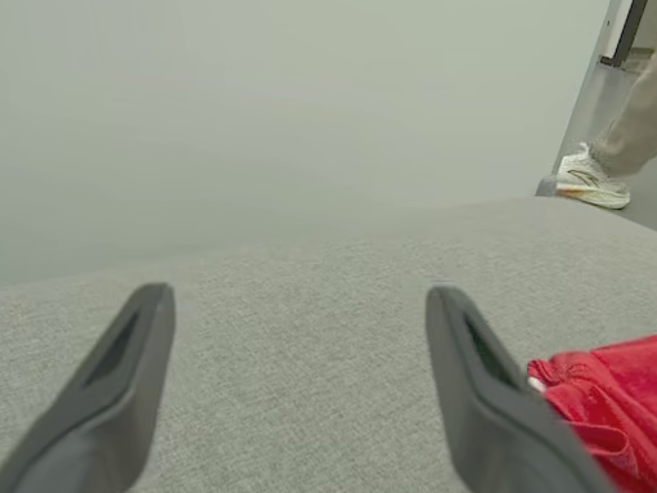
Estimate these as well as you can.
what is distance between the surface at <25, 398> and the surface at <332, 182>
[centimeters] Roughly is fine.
63
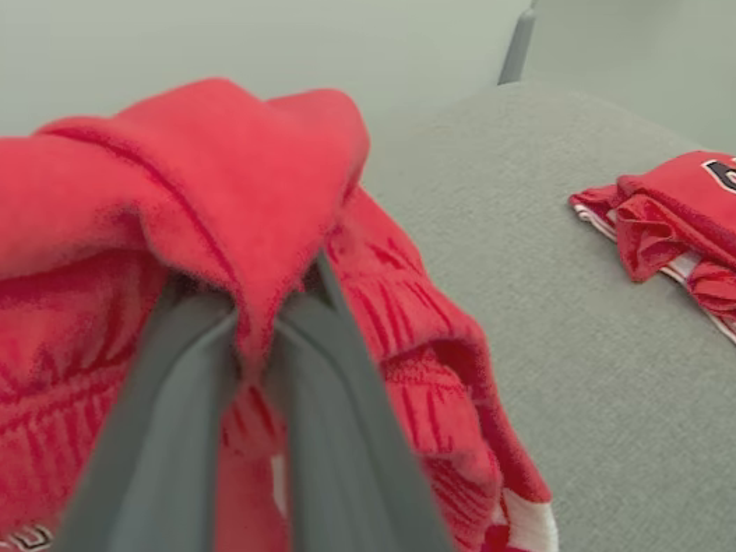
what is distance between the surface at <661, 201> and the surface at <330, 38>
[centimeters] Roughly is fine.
50
